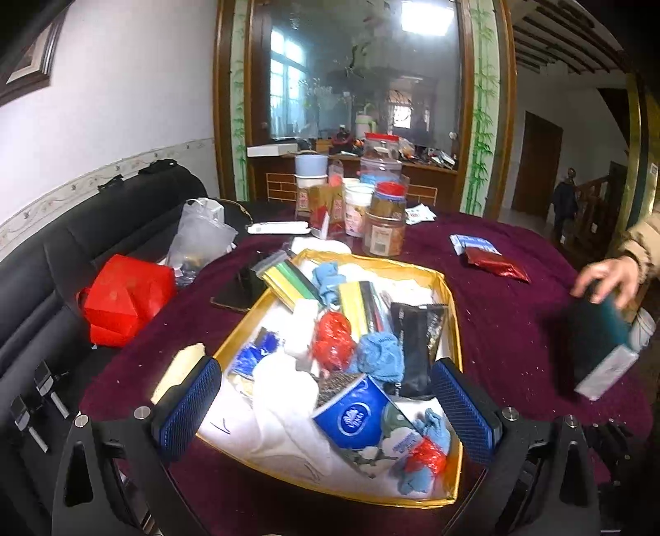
How far off is the phone at (241,287) from the red foil packet at (497,264)?
19.5 inches.
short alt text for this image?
Gripper over a box of assorted items on a table
Is the distance from the camera to the point at (124,301) smaller than the distance from the camera to the phone at (241,287)? Reply YES or NO.
NO.
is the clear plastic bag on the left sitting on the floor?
no
Estimate the real-world distance between the gold tray at (452,313) and the spot at (443,354).
2.0 inches.
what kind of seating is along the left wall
a black leather-look sofa
Please determine whether the spot at (512,203) is closer to the camera than the red foil packet at (497,264). Reply YES or NO.
NO.
